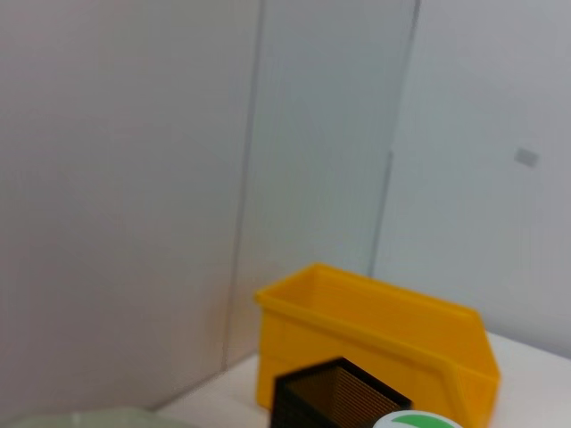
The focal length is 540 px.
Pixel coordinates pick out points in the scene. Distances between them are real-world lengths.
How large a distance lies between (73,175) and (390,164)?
2.014ft

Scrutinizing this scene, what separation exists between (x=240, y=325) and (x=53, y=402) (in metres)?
0.235

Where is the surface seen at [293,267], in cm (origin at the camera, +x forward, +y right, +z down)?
(69.7, 1.9, 6.6)

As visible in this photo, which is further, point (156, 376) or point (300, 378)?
point (156, 376)

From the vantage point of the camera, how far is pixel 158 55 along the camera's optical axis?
1.383 feet

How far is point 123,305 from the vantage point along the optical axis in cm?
45.5

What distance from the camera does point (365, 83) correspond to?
0.748 meters

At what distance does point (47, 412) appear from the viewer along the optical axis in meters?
0.420

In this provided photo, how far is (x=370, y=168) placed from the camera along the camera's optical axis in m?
0.837

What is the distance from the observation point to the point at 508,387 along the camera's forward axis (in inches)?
26.14

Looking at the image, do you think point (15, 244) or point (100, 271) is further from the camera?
point (100, 271)

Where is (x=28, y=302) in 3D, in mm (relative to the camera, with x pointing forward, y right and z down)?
(381, -174, 60)

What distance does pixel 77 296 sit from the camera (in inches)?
16.26

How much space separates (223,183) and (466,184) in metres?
0.472

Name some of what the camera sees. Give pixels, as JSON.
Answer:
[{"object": "white cap", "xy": [417, 421]}]

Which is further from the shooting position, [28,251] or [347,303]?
[347,303]

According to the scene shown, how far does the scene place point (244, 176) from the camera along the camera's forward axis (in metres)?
0.554

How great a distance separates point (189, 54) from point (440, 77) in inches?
20.30
